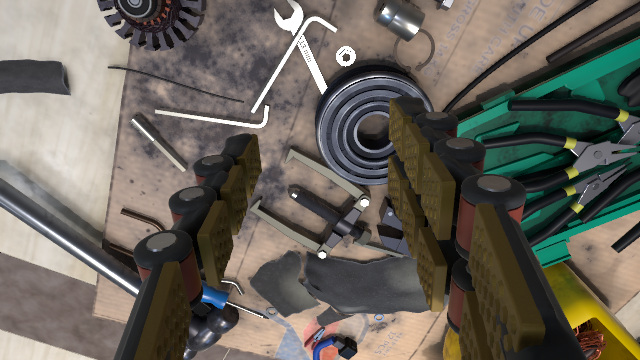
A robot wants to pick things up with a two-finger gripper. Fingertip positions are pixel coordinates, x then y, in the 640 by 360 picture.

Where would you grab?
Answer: [[153, 150], [172, 134]]

